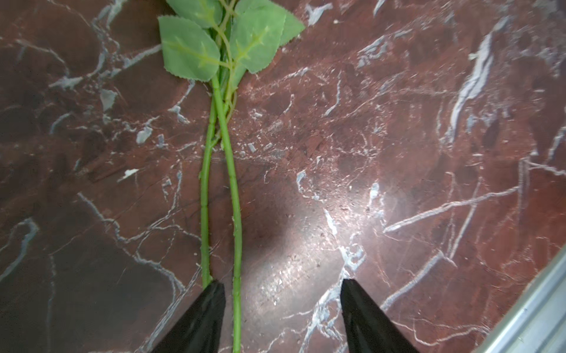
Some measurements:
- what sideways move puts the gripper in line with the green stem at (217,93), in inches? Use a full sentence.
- The off-center distance of the green stem at (217,93) from the gripper centerline is 1.7 inches to the left.
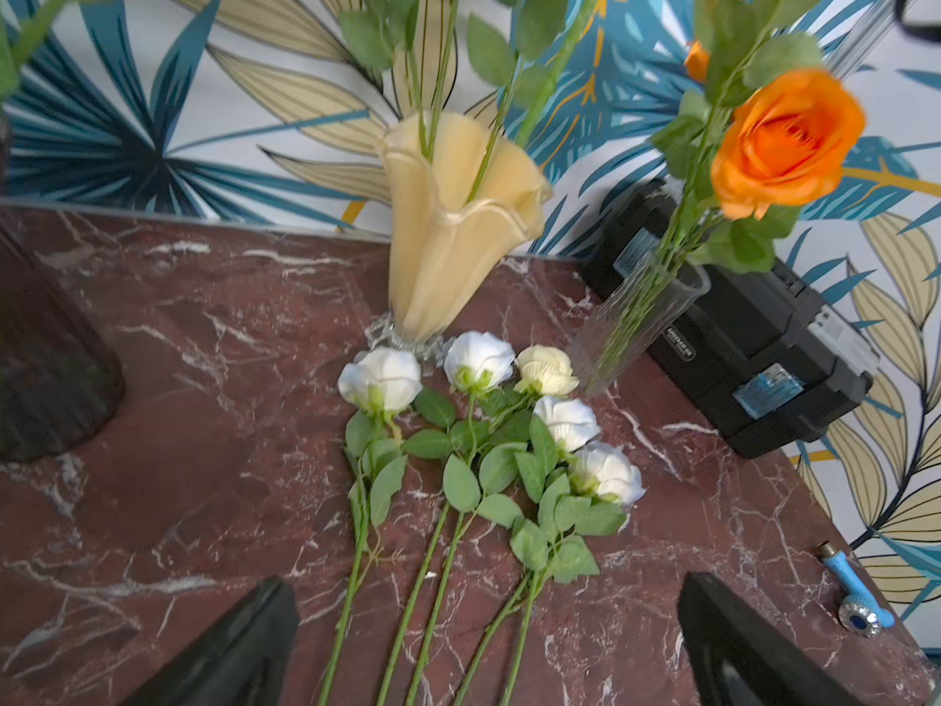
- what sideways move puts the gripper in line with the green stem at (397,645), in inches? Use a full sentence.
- The off-center distance of the green stem at (397,645) from the gripper centerline is 2.7 inches to the left.
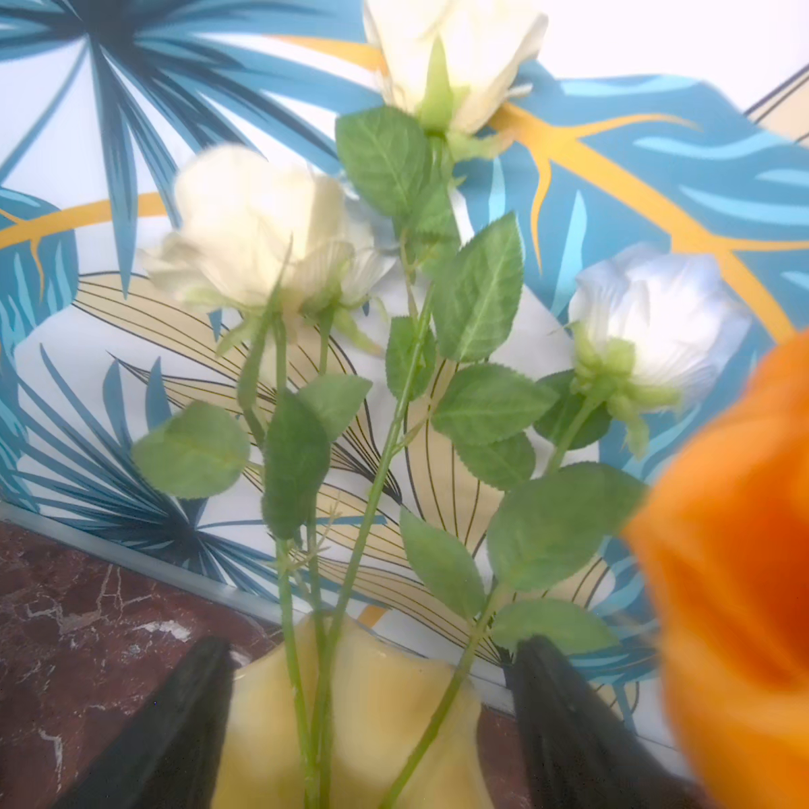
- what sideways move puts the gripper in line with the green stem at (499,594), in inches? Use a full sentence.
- The off-center distance of the green stem at (499,594) from the gripper centerline is 2.2 inches to the right.
